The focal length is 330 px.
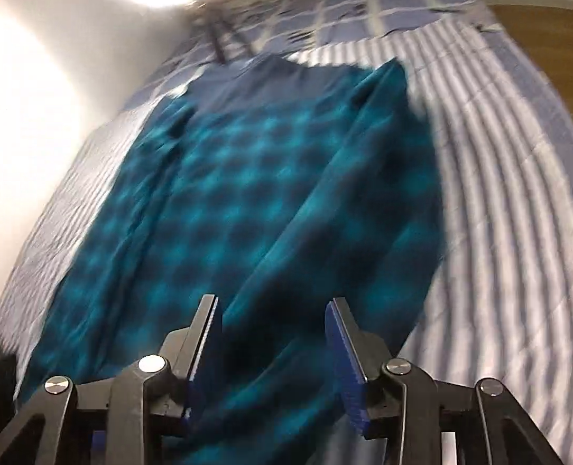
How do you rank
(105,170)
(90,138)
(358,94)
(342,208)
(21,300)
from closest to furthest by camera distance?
(342,208), (358,94), (21,300), (105,170), (90,138)

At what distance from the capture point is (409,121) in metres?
0.327

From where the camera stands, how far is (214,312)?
0.104m

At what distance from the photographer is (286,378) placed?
234 millimetres

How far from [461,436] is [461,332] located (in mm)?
160

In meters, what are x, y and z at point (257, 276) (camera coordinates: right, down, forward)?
(-0.024, 0.037, 0.276)

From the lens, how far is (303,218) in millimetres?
283

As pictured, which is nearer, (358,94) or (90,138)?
(358,94)

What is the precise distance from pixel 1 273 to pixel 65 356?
0.470 meters

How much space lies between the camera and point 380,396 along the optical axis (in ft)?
0.246

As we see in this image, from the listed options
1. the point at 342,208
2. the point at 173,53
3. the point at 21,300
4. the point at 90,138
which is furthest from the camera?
the point at 173,53

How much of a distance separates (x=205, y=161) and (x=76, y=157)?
1.772 ft

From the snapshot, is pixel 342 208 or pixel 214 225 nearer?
pixel 342 208

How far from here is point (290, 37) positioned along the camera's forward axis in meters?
0.682

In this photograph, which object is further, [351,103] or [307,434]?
[351,103]

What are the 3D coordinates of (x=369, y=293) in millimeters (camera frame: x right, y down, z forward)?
(65, 48, 251)

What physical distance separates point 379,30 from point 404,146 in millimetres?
412

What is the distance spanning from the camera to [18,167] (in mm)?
601

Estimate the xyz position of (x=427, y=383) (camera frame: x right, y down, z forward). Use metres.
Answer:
(0.036, 0.038, 0.071)

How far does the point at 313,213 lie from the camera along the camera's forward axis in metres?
0.281

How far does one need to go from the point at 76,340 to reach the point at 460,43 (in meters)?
0.698

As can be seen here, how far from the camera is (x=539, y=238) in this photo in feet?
0.699

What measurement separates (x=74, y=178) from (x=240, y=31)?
25.70 inches
